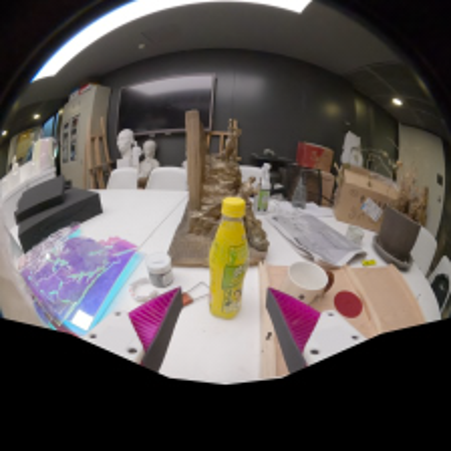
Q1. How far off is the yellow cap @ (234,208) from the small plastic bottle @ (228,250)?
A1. 5.9 cm

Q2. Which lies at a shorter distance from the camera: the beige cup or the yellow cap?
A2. The yellow cap

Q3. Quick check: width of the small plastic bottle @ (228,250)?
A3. 5.2 cm

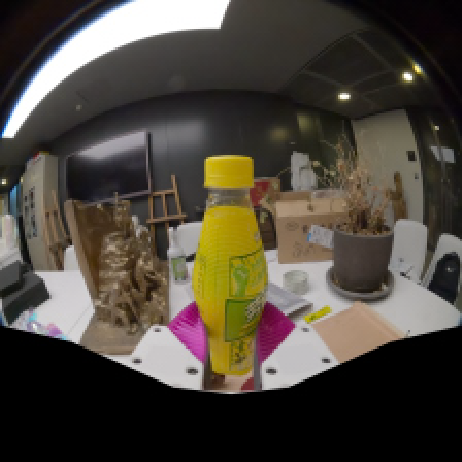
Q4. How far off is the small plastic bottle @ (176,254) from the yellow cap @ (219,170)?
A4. 61.7 cm

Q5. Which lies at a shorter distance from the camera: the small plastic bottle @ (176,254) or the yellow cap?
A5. The yellow cap

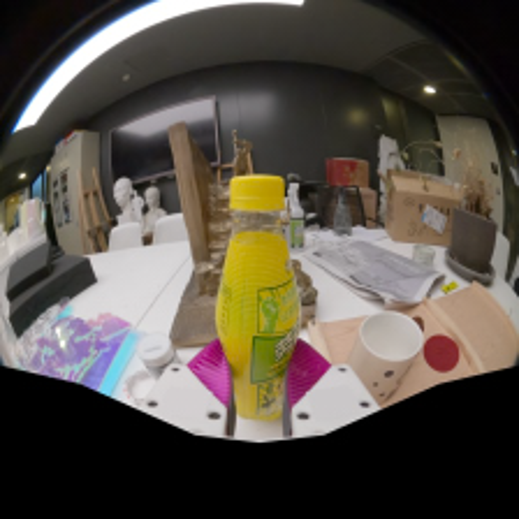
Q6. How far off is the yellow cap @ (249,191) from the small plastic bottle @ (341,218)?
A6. 77.4 cm

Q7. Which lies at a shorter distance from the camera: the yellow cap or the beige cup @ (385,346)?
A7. The yellow cap

